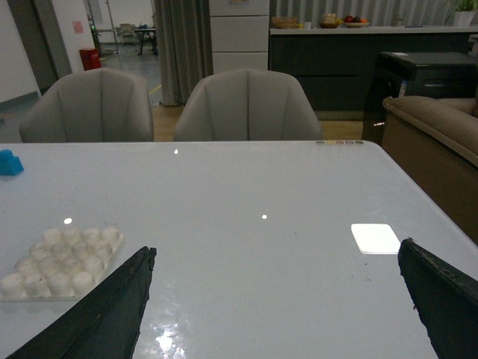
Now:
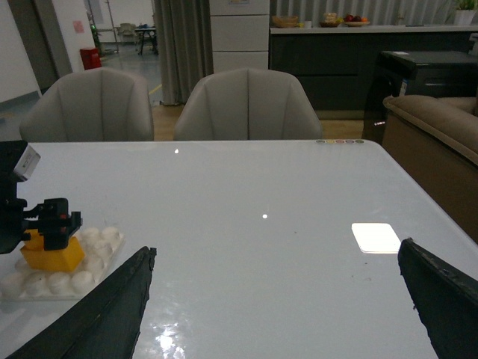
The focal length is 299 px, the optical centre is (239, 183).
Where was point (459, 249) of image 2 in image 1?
[458, 250]
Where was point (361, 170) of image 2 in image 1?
[361, 171]
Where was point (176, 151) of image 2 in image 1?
[176, 152]
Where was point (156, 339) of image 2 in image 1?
[156, 339]
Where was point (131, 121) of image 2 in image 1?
[131, 122]
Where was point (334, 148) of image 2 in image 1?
[334, 149]
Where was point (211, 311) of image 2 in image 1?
[211, 311]
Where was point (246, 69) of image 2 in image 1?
[245, 70]
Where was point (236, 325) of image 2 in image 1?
[236, 326]
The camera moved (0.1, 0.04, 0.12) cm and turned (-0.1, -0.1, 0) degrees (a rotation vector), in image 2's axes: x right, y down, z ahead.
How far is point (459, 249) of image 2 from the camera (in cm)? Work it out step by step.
Same point in image 1: (458, 250)
Lens distortion: small
Corrected for the turn = (458, 250) rotated by (0.1, 0.1, 0) degrees = (459, 250)
Disparity in y = 250 - 249 = 1 px, too small to triangulate
Depth ≈ 48.1 cm
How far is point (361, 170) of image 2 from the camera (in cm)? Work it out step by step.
Same point in image 1: (361, 171)
Lens distortion: small
Corrected for the turn = (361, 171) rotated by (0.1, 0.1, 0) degrees = (362, 170)
Disparity in x = 362 - 361 = 1 px, too small to triangulate
Depth ≈ 72.5 cm
